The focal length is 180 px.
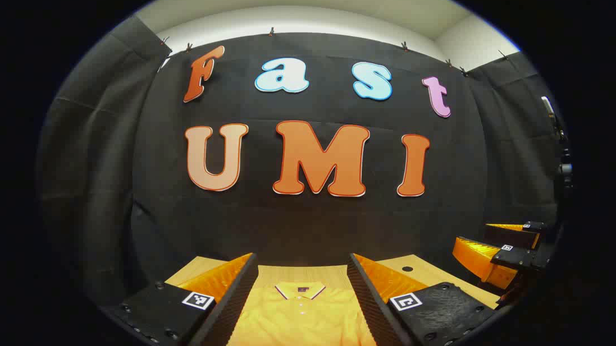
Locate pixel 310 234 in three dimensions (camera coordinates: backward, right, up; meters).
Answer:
(-0.597, 0.011, -0.244)

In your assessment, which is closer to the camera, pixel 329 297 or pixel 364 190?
pixel 329 297

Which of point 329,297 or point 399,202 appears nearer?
point 329,297

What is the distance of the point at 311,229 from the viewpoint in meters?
0.60

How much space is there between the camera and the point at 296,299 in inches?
16.78

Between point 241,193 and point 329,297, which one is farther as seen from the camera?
point 241,193

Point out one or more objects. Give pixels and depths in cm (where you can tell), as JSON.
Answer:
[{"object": "wooden table", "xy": [200, 267], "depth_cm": 51.8}, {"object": "yellow polo shirt", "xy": [303, 327]}]

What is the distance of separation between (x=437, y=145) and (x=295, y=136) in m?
0.62

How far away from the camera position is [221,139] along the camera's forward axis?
1.912 feet

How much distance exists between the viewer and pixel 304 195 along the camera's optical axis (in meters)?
0.60

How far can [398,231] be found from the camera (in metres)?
0.62

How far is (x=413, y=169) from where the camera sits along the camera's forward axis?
628 mm

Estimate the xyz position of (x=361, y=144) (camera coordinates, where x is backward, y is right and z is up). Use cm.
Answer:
(-61.4, 19.3, 11.7)

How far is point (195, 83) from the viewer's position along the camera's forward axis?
0.59 meters

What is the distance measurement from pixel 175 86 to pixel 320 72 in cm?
67.9

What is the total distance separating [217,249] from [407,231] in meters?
0.77

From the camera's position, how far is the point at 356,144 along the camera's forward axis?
0.61 metres

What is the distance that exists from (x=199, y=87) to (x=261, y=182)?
0.56 metres
